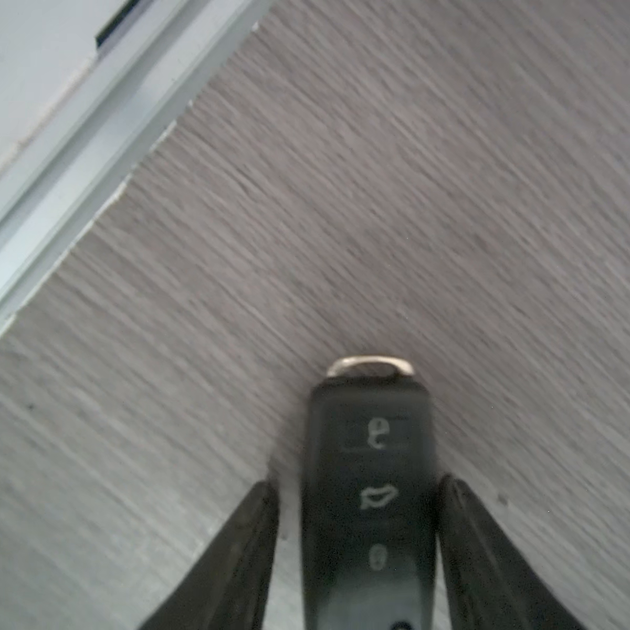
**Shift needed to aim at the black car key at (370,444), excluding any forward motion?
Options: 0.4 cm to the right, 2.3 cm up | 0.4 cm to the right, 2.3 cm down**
0.4 cm to the right, 2.3 cm up

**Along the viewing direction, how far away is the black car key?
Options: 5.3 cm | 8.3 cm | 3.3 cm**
8.3 cm

